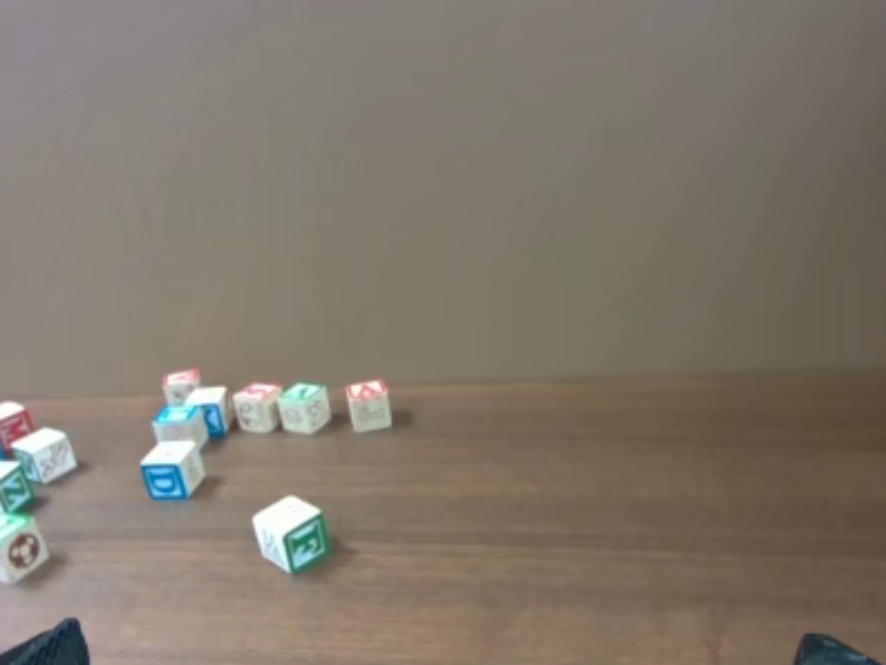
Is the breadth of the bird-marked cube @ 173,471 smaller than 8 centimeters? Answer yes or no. yes
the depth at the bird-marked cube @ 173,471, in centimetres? 50.5 centimeters
